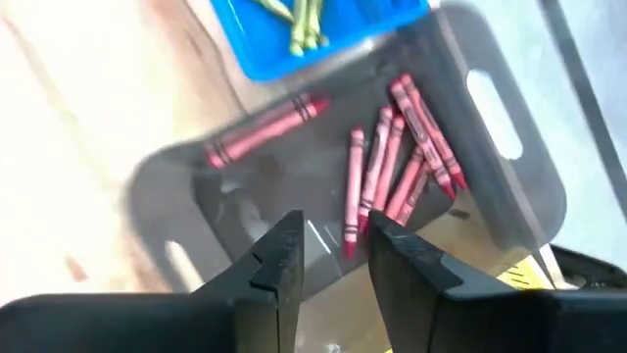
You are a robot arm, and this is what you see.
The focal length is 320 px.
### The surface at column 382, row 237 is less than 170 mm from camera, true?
Yes

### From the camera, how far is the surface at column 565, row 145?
About 1228 mm

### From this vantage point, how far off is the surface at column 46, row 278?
About 205 mm

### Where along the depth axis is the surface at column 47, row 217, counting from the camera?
About 205 mm

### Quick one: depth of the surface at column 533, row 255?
About 195 mm

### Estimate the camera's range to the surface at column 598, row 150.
About 1254 mm

